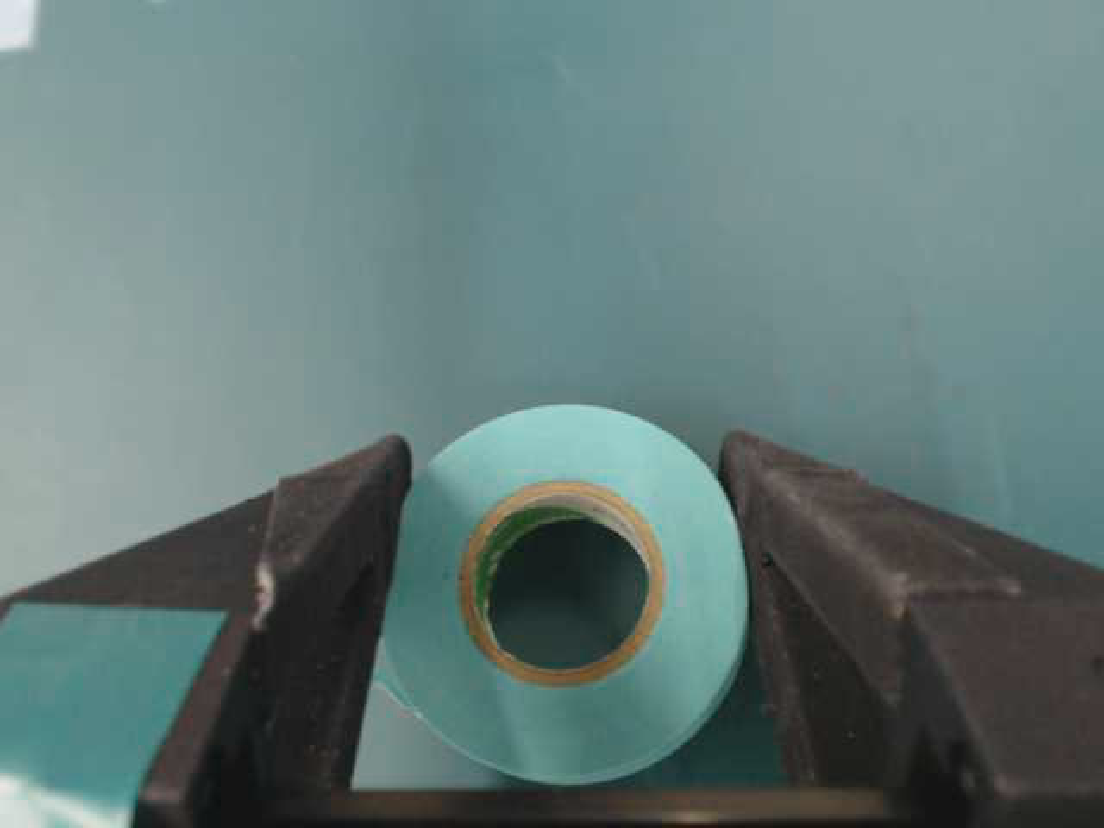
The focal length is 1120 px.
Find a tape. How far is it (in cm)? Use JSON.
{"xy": [599, 720], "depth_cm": 14.5}
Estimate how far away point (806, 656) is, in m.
0.127
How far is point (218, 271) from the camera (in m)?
0.200
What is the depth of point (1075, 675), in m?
0.079
